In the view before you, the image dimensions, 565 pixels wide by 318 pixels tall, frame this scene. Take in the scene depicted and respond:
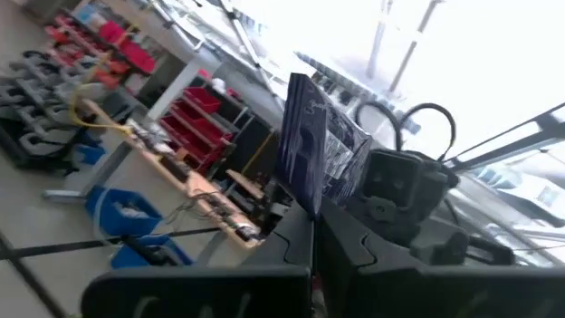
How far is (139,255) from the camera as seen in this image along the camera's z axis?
2132 millimetres

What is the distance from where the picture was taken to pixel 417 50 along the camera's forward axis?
120.85 inches

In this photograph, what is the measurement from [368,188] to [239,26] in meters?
4.796

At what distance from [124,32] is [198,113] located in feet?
8.385

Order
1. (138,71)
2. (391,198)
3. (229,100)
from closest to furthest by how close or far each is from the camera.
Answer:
(391,198) < (138,71) < (229,100)

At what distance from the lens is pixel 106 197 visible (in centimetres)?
253.1

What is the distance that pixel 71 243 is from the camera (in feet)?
6.756

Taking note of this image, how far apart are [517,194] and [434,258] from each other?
13.430ft

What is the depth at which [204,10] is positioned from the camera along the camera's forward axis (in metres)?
4.832

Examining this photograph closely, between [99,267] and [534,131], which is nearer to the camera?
[534,131]

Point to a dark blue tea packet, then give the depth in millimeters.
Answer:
[312,149], 83 millimeters

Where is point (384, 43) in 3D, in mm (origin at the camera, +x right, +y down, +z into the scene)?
(1169, -1319, 3336)

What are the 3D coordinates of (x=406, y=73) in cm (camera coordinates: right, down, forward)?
(148.2, -101.9, 348.0)

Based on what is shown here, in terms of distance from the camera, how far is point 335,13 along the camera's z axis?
343.0cm

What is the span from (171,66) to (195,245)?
3.514m

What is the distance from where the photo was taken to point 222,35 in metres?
5.165

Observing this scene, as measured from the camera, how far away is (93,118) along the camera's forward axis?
8.219 feet

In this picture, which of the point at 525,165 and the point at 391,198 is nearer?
the point at 391,198
